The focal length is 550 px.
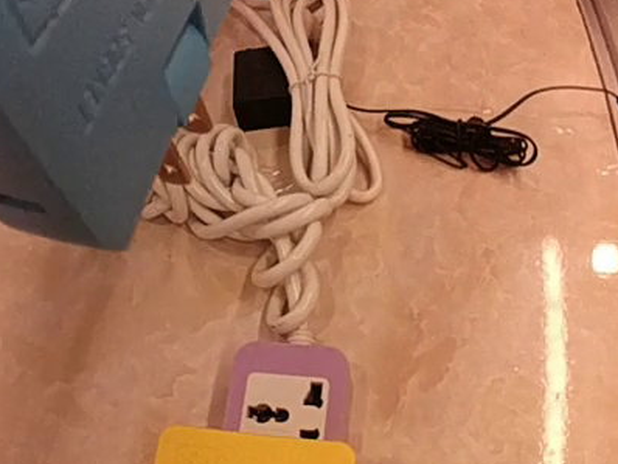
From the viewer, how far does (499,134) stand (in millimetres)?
305

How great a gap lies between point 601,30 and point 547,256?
0.217 meters

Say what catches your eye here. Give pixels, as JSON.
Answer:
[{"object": "blue plug", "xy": [52, 45]}]

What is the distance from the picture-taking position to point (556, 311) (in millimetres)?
249

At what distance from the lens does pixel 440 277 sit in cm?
26.7

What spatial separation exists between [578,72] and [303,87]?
19.2cm

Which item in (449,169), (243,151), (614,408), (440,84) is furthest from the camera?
(440,84)

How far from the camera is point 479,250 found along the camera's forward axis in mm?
271

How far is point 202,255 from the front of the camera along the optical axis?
288mm

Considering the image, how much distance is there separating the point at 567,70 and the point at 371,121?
0.145 metres

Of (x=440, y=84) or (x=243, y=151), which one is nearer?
(x=243, y=151)

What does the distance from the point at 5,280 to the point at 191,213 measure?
0.127 metres

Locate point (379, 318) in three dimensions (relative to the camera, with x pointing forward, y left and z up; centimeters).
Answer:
(25.9, -3.4, -4.1)

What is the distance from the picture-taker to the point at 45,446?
0.239 m

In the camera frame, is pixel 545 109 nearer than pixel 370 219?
No

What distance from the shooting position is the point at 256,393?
0.214 metres

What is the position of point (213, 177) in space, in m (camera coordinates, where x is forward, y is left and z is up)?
(0.271, 0.048, 0.027)

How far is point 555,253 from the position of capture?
0.266m
